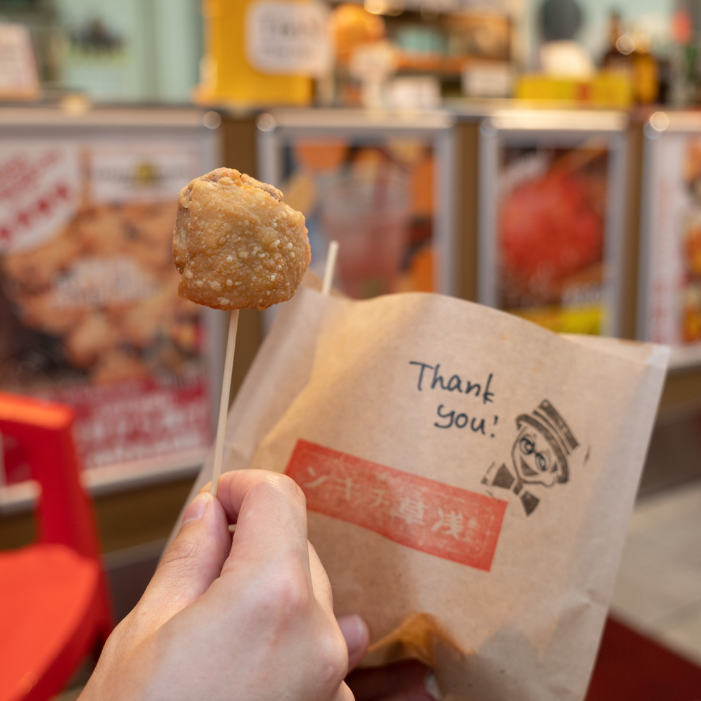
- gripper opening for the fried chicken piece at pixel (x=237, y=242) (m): 0.05
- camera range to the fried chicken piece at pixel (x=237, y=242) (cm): 35
